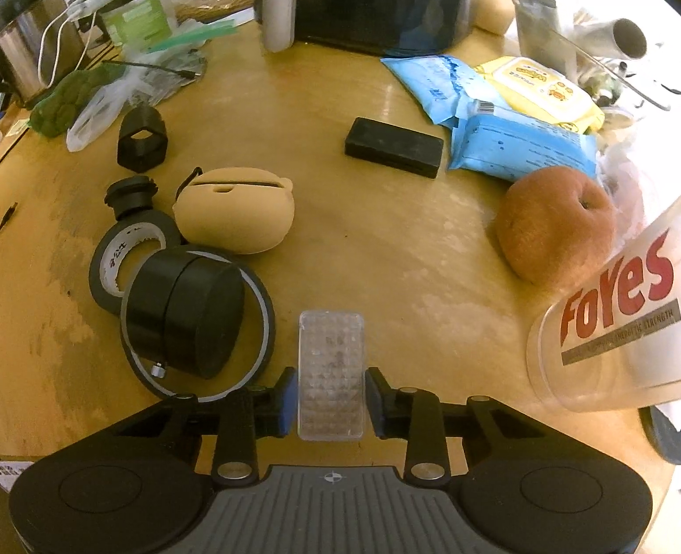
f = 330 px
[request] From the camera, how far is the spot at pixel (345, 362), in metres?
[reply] The spot at pixel (345, 362) sits about 0.141 metres away.
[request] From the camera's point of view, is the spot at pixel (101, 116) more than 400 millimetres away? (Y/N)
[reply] N
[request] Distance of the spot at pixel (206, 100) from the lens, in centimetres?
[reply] The depth is 26.6 centimetres.
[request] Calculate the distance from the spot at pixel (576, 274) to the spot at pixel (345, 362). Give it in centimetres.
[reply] approx 13.7 centimetres
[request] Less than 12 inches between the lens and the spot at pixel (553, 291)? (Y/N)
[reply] Y
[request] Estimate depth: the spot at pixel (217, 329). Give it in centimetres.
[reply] Its depth is about 13.8 centimetres.
